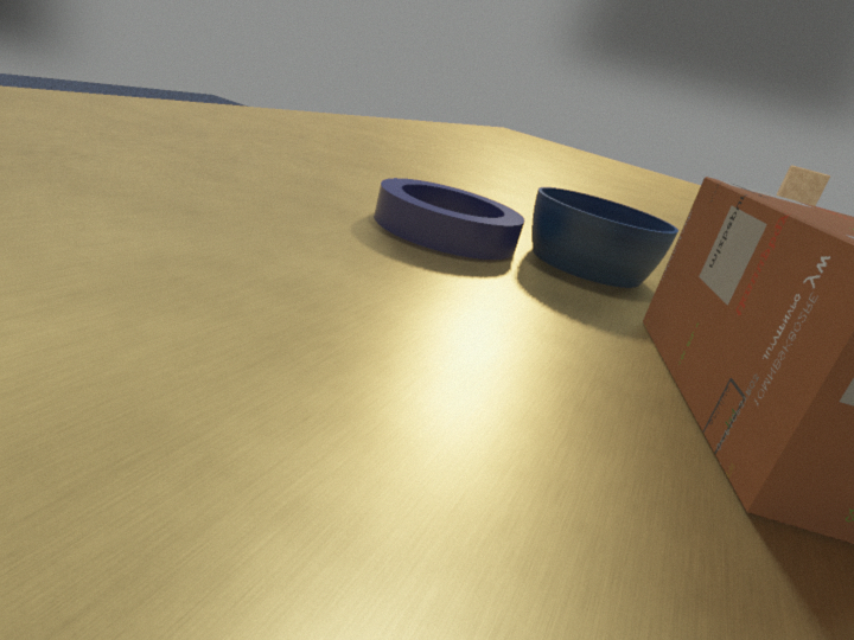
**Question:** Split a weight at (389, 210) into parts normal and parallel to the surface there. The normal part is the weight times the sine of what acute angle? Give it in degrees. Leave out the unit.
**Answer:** 0

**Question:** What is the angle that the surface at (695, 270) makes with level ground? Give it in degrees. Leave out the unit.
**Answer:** 90

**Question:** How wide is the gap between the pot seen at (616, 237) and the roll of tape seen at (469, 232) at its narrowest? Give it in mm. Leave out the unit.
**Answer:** 8

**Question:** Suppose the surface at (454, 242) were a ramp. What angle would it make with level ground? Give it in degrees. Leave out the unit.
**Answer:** 90

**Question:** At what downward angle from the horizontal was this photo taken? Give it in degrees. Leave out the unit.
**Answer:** 23

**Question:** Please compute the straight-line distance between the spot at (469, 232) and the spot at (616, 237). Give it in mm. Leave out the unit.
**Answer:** 96

